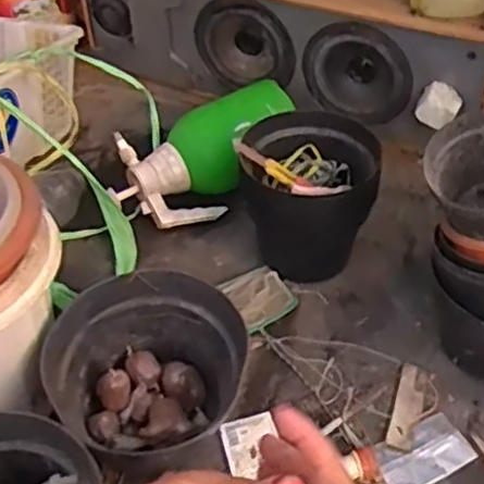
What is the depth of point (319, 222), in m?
0.861
